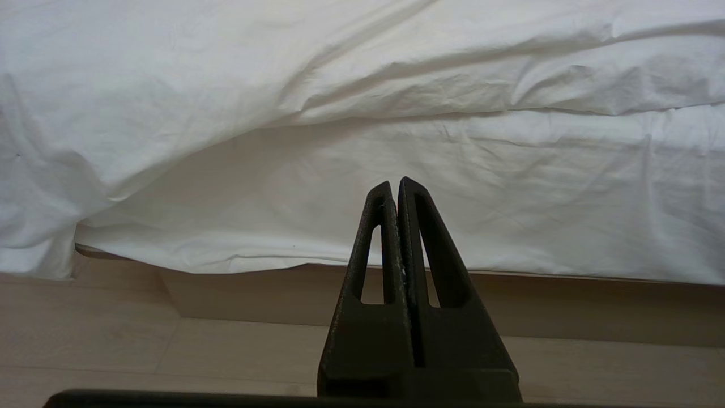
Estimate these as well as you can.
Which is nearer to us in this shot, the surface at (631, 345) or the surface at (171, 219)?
The surface at (171, 219), by the look of it.
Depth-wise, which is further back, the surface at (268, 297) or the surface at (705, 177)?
Probably the surface at (268, 297).
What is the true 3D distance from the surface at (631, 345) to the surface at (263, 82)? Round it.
Around 96cm, point to point.
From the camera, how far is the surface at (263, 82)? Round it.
Maybe 39cm.
